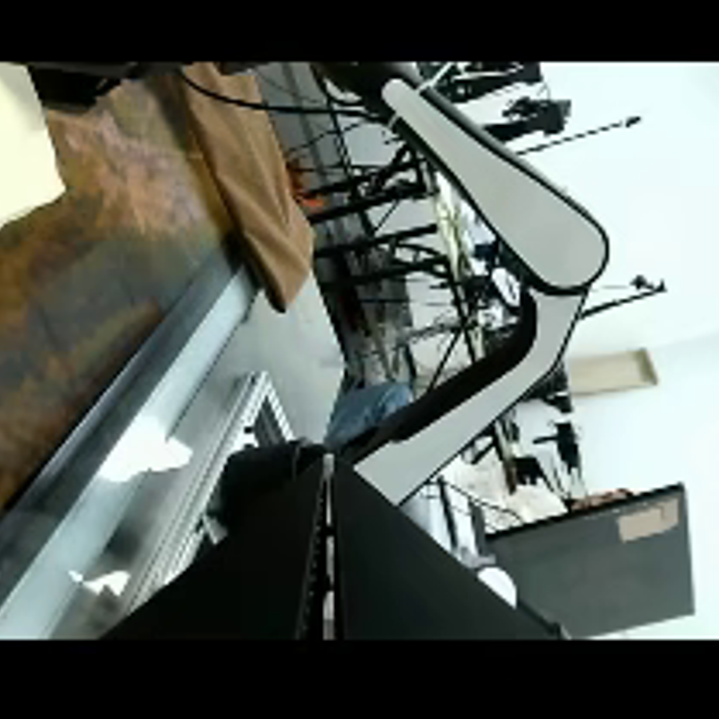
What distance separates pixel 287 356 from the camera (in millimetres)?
1021

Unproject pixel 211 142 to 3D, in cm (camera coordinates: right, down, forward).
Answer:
(-15.7, -23.1, 87.2)

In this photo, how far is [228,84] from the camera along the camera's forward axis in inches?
35.58

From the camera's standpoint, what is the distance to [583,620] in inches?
73.03

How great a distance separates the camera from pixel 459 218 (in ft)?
9.552

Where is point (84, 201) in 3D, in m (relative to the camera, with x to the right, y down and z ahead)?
(-0.217, -0.125, 0.642)

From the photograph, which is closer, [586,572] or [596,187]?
[586,572]

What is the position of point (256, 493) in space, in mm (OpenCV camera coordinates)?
(-89, 116, 711)

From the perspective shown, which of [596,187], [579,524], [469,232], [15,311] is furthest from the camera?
[596,187]

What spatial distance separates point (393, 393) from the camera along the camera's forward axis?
8.858 feet

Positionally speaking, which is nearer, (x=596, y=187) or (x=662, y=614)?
(x=662, y=614)

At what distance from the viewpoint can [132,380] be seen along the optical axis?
66.0cm

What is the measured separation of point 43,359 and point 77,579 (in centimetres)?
14.9

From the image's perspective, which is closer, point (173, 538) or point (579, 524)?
point (173, 538)

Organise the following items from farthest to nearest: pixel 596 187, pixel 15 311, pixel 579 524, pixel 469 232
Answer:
pixel 596 187 → pixel 469 232 → pixel 579 524 → pixel 15 311

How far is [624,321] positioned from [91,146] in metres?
4.583

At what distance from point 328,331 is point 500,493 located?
0.921 m

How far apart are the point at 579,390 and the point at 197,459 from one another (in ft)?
14.120

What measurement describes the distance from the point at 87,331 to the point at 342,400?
216.2 centimetres

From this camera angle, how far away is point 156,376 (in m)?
0.695

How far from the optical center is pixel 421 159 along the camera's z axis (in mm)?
2479

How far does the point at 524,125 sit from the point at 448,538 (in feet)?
4.645

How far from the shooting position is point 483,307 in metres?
2.804
